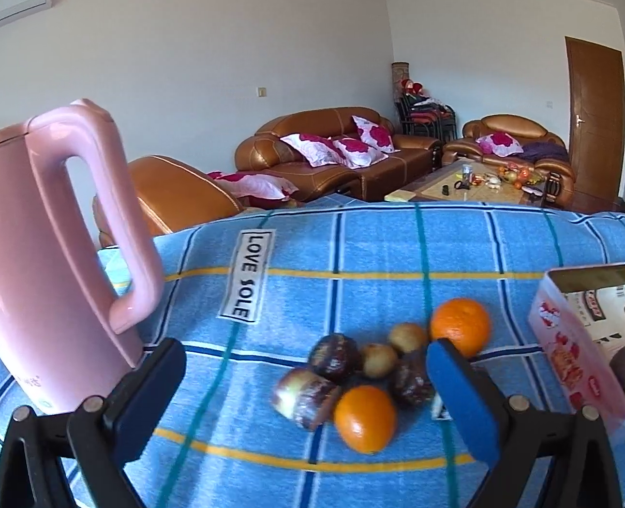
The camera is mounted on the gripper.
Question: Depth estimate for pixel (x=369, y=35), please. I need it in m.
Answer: 3.161 m

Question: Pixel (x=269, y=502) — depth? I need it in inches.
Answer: 4.5 in

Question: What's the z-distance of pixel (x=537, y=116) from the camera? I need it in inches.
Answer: 107.4 in

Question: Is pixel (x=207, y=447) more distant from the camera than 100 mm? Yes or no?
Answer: yes

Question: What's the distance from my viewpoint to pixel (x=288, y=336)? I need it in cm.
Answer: 22.6 cm

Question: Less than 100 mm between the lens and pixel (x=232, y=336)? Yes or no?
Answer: no

